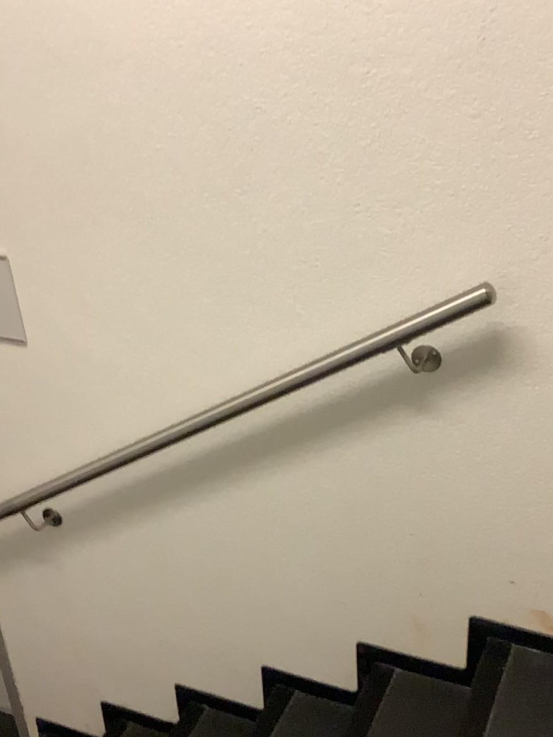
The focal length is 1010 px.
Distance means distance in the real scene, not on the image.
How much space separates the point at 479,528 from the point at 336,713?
2.26ft

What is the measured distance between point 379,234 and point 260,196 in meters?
0.24

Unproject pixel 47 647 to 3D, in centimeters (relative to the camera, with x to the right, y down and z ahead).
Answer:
(-67, 81, 293)

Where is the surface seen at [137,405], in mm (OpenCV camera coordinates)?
(-318, 84, 2312)

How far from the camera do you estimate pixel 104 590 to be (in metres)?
2.69

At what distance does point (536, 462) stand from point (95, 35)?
1.16 metres

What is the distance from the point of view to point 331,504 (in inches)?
87.3

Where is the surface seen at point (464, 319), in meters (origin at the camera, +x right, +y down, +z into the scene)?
(0.35, -0.09, 1.84)

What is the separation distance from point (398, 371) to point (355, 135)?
0.47 m

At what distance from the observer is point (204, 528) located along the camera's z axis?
7.97 feet

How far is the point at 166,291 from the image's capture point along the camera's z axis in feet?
6.96

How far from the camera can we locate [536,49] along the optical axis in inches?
62.5

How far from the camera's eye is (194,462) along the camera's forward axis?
7.67 ft

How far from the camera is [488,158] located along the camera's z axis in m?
1.70

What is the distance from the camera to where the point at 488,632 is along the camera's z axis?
2.20m

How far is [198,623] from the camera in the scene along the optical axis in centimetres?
259
